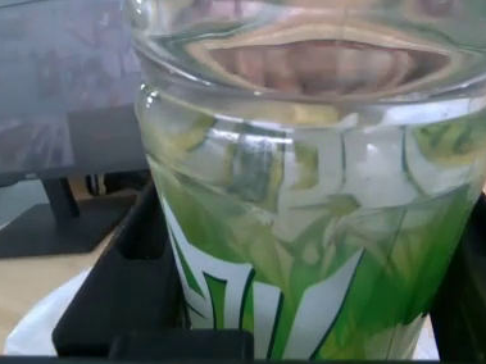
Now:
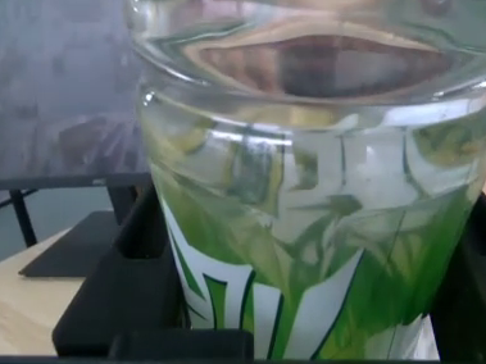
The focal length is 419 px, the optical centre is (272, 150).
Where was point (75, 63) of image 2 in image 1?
[4, 75]
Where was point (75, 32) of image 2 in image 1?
[2, 49]
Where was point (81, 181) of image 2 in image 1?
[16, 176]
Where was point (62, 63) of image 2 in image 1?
out of view
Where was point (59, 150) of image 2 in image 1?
out of view
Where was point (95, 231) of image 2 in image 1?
[35, 220]
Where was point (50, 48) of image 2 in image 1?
out of view
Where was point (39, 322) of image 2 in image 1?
out of view
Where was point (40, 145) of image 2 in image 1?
out of view
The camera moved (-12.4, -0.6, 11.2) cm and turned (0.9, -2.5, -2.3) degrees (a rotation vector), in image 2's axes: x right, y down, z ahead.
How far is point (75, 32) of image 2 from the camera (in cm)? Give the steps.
Match in image 1: (2, 49)
Lens distortion: small
With the camera's turn undone = (2, 49) rotated by (-0.9, 2.5, 2.3) degrees = (32, 48)
Parallax in x = 32 - 75 = -43 px
Pixels from centre = 32 - 272 = -240 px
Depth = (focal length × move right - pixels from centre × move ahead) / parallax = (419 × (-12.4) - (-240) × 11.2) / (-43) = (-5195.6 - (-2688)) / (-43) = -2507.6 / (-43) = 58.3 cm
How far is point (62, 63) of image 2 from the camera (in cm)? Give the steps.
Match in image 1: out of view, so can't triangulate
Depth ≈ 58.2 cm
